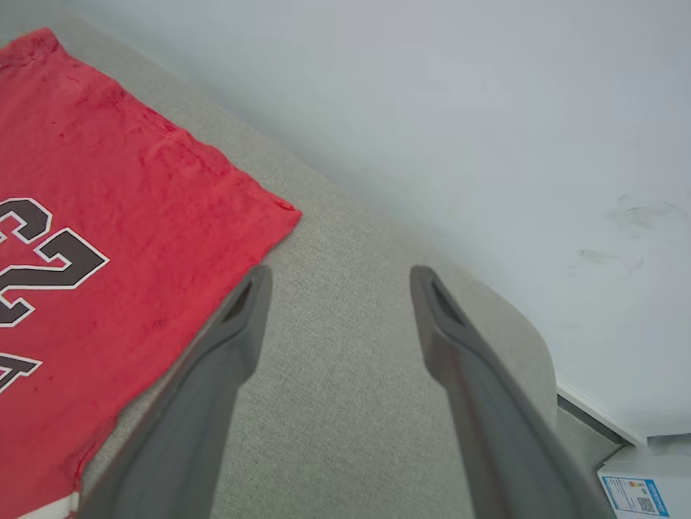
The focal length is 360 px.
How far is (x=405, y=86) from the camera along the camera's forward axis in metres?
0.466

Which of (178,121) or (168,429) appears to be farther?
(178,121)

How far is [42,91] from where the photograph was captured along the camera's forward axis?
317mm

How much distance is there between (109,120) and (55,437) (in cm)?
28.1

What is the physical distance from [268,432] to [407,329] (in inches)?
6.43

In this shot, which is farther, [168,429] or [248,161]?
[248,161]

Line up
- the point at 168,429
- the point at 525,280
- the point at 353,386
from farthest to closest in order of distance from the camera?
1. the point at 525,280
2. the point at 353,386
3. the point at 168,429

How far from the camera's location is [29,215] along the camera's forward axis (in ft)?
0.857

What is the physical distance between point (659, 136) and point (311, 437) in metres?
0.481

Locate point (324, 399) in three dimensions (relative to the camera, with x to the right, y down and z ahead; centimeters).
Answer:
(-1.8, 11.6, 29.0)

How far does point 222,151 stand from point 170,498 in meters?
0.369

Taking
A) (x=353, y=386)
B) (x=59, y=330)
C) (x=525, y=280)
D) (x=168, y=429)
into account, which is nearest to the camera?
(x=168, y=429)

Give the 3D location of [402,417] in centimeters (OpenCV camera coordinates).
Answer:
(5.0, 13.9, 31.2)

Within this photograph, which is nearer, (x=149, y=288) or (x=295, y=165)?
(x=149, y=288)

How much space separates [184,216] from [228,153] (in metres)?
0.101

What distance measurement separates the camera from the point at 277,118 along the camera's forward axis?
0.589 metres

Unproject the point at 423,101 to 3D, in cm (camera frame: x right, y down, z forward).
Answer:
(10.5, -21.3, 47.0)

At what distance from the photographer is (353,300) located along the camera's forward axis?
0.346 meters

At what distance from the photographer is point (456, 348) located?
0.260 feet

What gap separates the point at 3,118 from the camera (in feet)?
0.947

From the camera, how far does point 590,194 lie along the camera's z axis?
46.3 centimetres

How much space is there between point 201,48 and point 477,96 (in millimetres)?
437

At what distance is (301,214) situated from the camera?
36.9 centimetres
